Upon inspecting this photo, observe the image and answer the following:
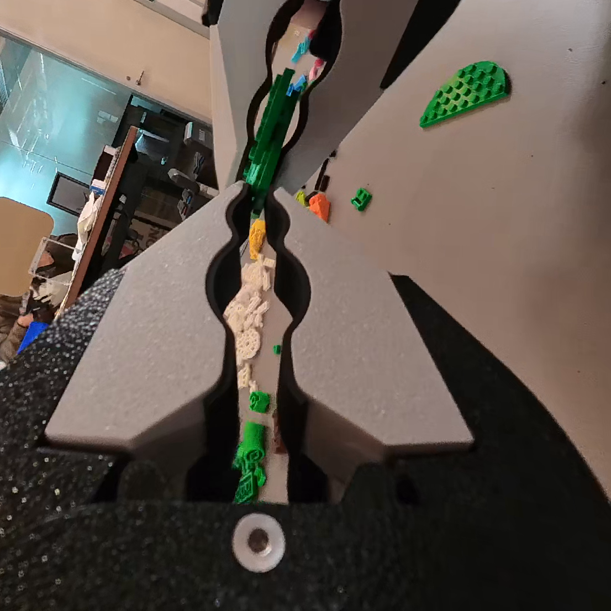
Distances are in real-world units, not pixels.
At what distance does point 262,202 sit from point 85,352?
84 millimetres

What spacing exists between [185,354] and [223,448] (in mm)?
320

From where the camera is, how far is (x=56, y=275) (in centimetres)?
174.7

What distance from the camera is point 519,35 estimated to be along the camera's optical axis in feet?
0.806

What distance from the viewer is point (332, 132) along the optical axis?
0.502 feet

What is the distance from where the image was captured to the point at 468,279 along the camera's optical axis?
0.774 ft

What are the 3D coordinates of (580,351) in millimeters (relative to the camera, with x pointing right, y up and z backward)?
(101, -14, -185)

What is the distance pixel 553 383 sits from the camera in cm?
19.0

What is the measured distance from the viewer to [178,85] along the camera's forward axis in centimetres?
407.8

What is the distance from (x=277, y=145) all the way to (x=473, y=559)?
129 millimetres

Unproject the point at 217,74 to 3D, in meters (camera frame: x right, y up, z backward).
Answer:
(-0.032, 0.083, -0.145)

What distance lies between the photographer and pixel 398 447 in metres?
0.069

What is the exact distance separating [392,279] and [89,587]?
0.072 meters

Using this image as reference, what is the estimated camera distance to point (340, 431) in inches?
2.82

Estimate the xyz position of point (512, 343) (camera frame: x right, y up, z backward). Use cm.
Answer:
(8.7, -1.4, -20.8)

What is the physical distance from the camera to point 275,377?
14.94 inches
